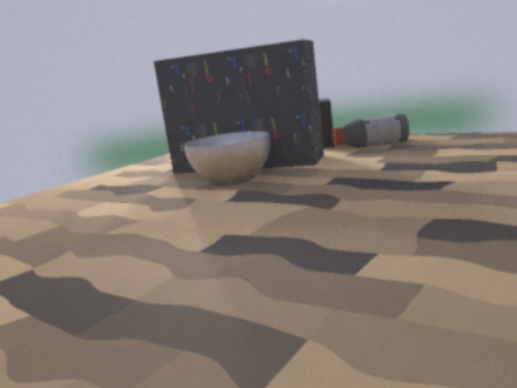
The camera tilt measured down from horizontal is 15°.
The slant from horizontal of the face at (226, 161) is 73°.
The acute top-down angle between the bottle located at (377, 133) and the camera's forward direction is 88°.
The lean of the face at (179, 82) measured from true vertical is 0°.
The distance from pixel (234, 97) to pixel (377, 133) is 249 millimetres.
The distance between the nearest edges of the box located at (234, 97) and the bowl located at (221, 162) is 6 millimetres.
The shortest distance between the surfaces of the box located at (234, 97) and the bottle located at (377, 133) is 28 millimetres.
